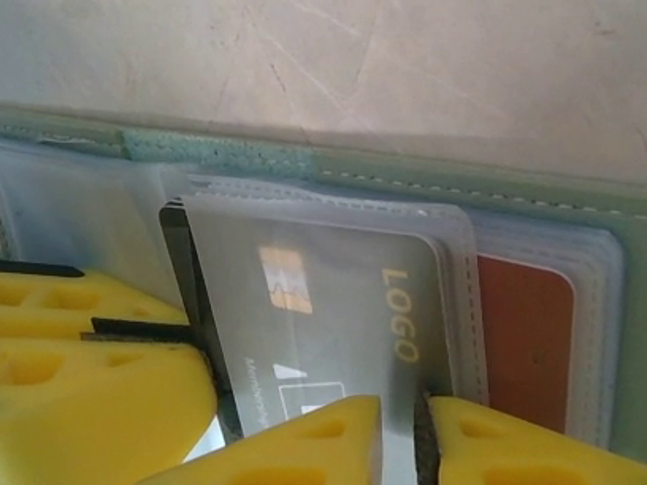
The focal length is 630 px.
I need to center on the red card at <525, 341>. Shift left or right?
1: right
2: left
1
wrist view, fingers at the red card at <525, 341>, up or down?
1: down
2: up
2
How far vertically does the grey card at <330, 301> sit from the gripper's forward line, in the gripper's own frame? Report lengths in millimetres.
15 millimeters up
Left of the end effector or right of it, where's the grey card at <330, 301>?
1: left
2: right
1
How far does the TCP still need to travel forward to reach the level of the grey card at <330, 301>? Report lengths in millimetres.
10 millimeters
